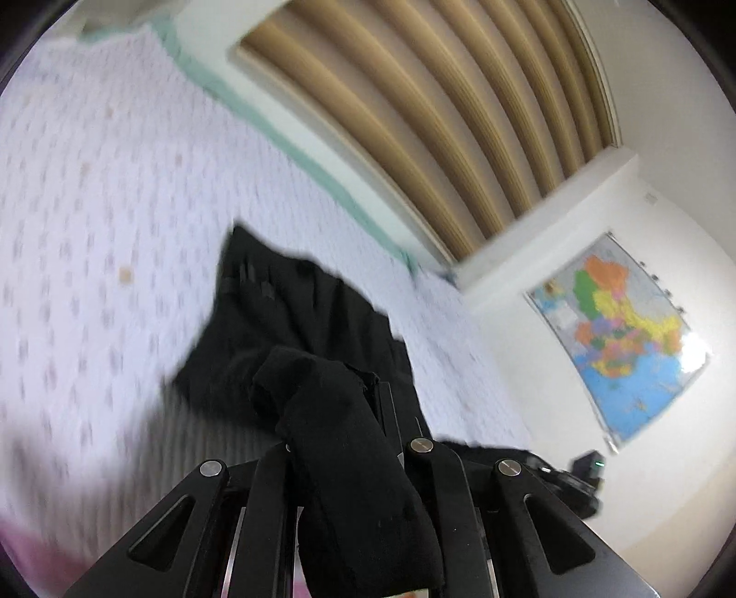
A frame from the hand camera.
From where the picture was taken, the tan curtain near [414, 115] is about 0.832 m away.
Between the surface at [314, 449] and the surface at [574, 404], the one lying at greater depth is the surface at [574, 404].
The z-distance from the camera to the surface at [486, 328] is 1.384 m.
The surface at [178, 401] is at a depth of 0.220 m.
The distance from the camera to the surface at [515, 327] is 1.275 m.
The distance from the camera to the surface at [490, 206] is 1.194 m.
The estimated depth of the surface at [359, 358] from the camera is 0.454 m.
